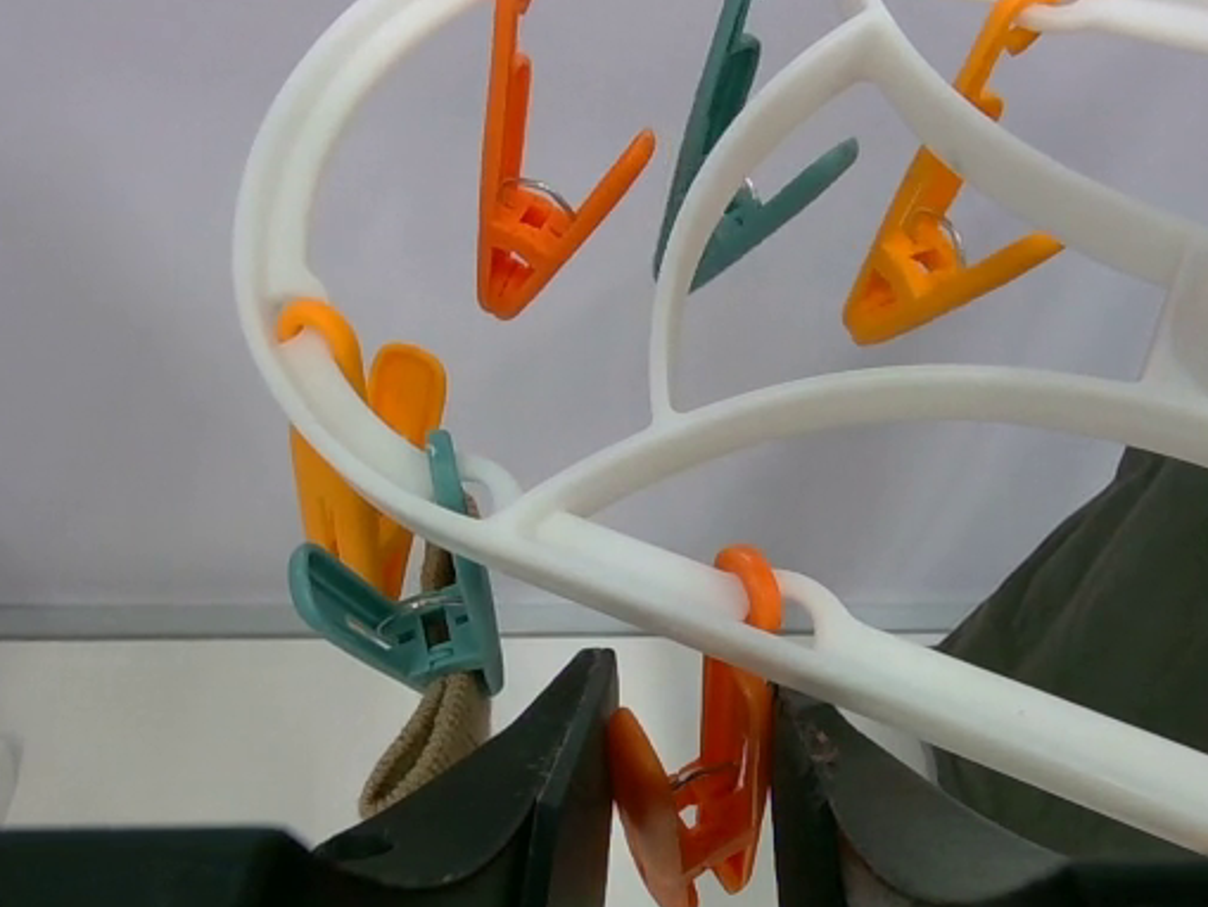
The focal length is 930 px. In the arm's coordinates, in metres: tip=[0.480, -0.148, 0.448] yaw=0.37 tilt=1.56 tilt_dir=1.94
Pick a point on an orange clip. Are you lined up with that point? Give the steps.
Orange clip: at (703, 803)
Where the gripper would land, going straight down: (684, 674)
Error right in the picture ≈ 0.004 m
Error up in the picture ≈ -0.020 m
Picture right, in the arm's axes = (cos(yaw), sin(yaw)) = (cos(0.37), sin(0.37)) = (0.932, 0.362)
Picture up, in the arm's axes = (-sin(yaw), cos(yaw)) = (-0.362, 0.932)
Move = error right × picture right + error up × picture up = 0.004 × (0.932, 0.362) + (-0.020) × (-0.362, 0.932) = (0.011, -0.017) m
Target = tip + move = (0.480, -0.148) + (0.011, -0.017) = (0.491, -0.165) m
Length of the move = √(0.011² + (-0.017)²) = 0.02025 m
Lined up (within 0.02 m)? 0.02025 ≥ 0.02, so no
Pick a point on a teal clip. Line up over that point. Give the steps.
Teal clip: at (402, 637)
Where the gripper would land, going straight down: (684, 674)
Error right in the picture ≈ -0.046 m
Error up in the picture ≈ 0.005 m
Picture right, in the arm's axes = (cos(yaw), sin(yaw)) = (cos(0.37), sin(0.37)) = (0.932, 0.362)
Picture up, in the arm's axes = (-sin(yaw), cos(yaw)) = (-0.362, 0.932)
Move = error right × picture right + error up × picture up = -0.046 × (0.932, 0.362) + 0.005 × (-0.362, 0.932) = (-0.045, -0.012) m
Target = tip + move = (0.480, -0.148) + (-0.045, -0.012) = (0.435, -0.160) m
Length of the move = √((-0.045)² + (-0.012)²) = 0.047 m
Lined up before the move (within 0.02 m)? 0.047 ≥ 0.02, so no
